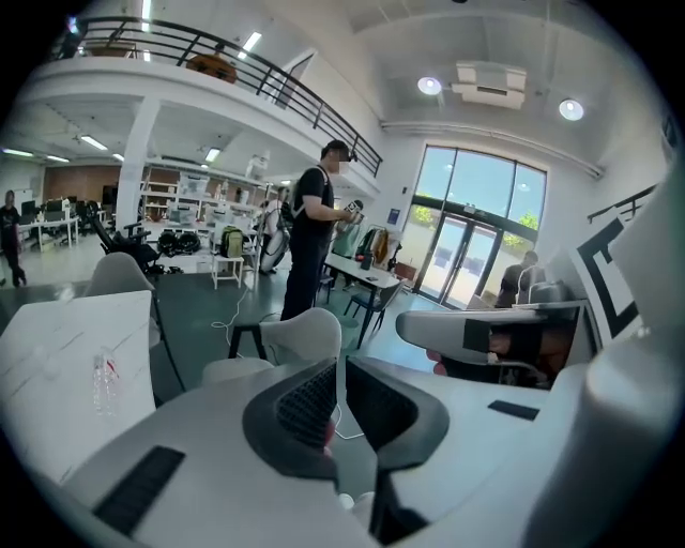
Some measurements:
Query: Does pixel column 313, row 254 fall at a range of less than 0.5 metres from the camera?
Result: No
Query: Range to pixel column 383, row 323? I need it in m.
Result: That's 2.358 metres.
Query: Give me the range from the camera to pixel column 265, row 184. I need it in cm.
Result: Somewhere near 239.4 centimetres.
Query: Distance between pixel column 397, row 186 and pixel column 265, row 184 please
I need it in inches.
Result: Looks like 144.0 inches.
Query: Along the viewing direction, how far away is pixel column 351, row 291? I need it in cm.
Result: Roughly 329.5 centimetres from the viewpoint.
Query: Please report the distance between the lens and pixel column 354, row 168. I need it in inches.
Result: Somewhere near 137.2 inches.
